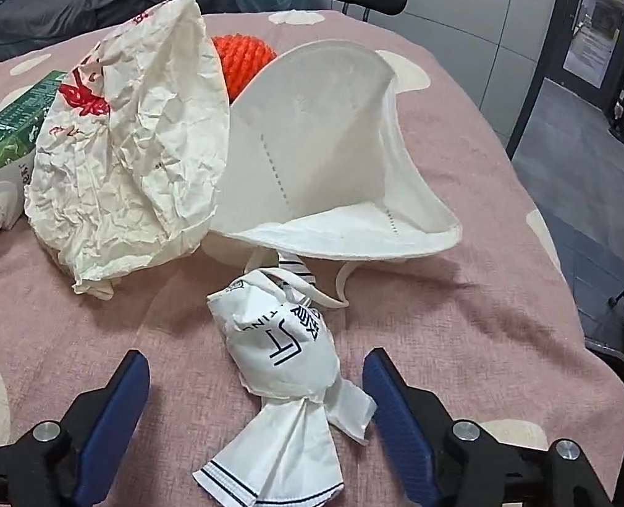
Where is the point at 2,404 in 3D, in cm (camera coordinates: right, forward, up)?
(-11.4, 9.9, -5.8)

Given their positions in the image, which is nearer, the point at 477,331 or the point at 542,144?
the point at 477,331

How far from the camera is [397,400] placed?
90 mm

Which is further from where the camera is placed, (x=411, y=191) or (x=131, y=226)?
(x=411, y=191)

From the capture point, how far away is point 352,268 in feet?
0.512

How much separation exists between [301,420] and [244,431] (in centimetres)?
1.7

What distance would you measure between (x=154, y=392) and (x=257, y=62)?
0.706 ft

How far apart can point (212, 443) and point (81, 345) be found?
0.067 metres

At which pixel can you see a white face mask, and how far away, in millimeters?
(331,152), 177 millimeters

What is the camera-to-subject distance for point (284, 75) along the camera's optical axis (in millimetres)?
152

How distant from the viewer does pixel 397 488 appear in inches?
3.69

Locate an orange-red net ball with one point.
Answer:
[244, 59]

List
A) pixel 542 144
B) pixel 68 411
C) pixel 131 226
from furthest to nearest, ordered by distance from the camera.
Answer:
pixel 542 144 > pixel 131 226 > pixel 68 411

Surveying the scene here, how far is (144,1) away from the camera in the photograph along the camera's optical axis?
0.663 meters

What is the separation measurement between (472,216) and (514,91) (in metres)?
1.157

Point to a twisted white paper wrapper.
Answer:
[285,393]

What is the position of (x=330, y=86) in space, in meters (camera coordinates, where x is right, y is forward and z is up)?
(0.011, 0.165, 0.077)

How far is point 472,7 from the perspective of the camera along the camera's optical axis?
0.930 m

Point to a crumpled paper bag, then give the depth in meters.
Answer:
(133, 152), 0.134 meters

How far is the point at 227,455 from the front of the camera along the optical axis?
94 mm

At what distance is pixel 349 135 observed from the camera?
6.99 inches
